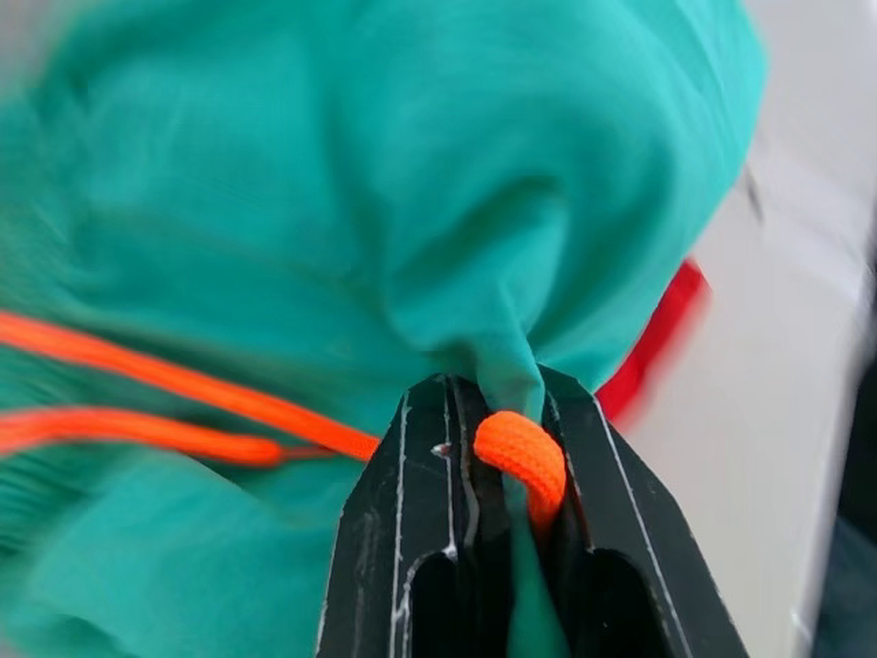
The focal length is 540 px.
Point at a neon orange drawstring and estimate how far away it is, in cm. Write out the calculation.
Position in the image: (513, 444)
Opposite edges: (492, 416), (558, 506)
Size in the image = √((558 − 492)² + (506 − 416)²) = 112 px
Real size ≈ 1.3 cm
Distance = focal length × real size / size in the image = 540 × 1.3 / 112 = 6.3 cm
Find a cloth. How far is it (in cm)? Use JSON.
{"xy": [361, 261], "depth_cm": 9.1}
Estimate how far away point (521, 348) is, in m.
0.074
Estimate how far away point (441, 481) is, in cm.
6.3
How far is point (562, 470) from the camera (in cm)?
6.4
